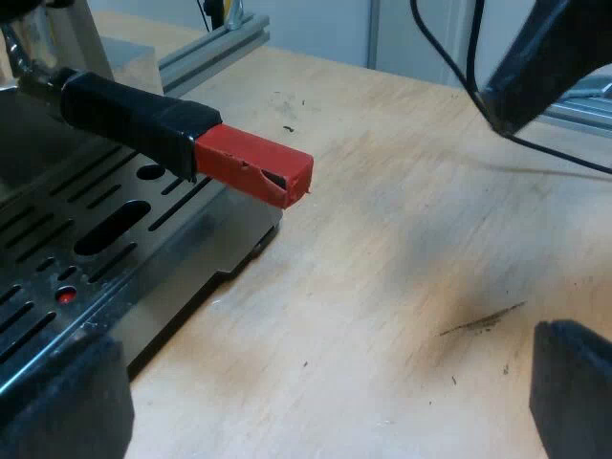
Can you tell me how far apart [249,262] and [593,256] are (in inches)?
9.63

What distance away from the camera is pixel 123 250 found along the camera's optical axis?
333mm

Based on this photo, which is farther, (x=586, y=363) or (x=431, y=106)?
(x=431, y=106)

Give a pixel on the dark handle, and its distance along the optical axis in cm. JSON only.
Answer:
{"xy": [135, 116], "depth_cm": 25.2}

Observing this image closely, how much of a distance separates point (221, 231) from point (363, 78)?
34.7 cm

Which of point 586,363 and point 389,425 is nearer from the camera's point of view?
point 586,363

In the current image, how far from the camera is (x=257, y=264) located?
0.408m

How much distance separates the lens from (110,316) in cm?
29.9

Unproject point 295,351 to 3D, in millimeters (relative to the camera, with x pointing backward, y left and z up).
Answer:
(-348, 11, -65)

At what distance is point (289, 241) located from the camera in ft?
1.403

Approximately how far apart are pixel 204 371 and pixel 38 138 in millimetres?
188

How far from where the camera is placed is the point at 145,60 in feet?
1.629

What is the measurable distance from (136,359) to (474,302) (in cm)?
21.5

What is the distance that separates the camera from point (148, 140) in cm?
25.2

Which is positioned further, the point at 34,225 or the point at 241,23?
the point at 241,23

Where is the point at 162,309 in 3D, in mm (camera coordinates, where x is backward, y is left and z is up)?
(-327, 85, -37)

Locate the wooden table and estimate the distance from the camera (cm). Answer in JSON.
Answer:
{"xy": [402, 239], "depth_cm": 43.1}

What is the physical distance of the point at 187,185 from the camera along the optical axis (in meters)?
0.382

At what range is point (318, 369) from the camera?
33.8 cm
